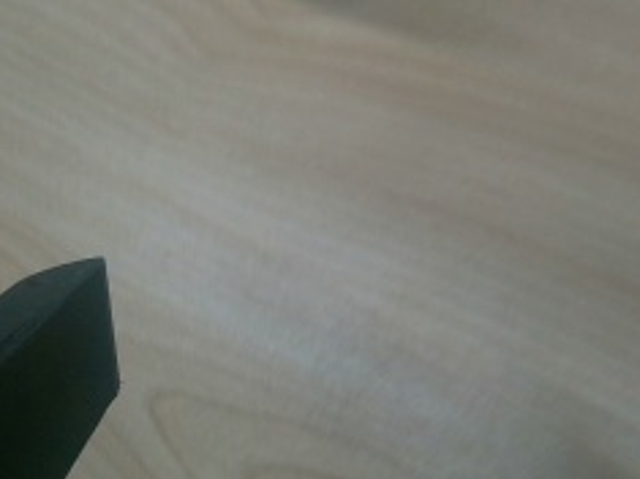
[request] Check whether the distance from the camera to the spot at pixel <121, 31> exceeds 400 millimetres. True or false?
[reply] false
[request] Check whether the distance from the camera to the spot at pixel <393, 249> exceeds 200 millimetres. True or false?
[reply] false
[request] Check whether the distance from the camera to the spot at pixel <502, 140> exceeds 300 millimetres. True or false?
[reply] false
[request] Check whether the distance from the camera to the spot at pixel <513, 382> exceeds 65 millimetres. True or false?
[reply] true
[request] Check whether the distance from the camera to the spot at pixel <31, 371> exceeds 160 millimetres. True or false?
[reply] false
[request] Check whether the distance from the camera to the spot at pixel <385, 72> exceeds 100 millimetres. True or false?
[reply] true
